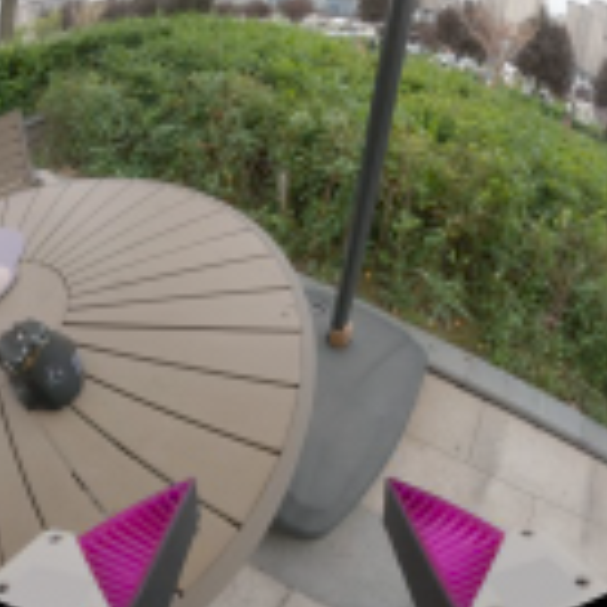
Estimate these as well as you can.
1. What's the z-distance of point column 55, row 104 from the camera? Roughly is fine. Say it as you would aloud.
Two thousand two hundred thirty millimetres
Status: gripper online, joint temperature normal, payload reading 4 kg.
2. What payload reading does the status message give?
4 kg
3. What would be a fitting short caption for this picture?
Patio table beside leafy greenery
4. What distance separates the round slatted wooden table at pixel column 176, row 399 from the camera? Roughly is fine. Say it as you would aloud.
Three hundred forty millimetres
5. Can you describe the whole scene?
A round slatted table with a dark, rounded object on it stands on a paved patio, next to a dark pole set in a grey base. Dense green shrubs grow behind it, with trees farther back. Two gripper fingers with magenta ribbed inner faces reach in from the bottom of the view.
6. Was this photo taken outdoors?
Yes, it was.
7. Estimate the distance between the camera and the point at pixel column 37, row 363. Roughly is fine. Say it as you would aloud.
Two hundred ninety-six millimetres
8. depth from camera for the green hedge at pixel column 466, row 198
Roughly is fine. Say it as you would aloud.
One thousand three hundred ninety-one millimetres
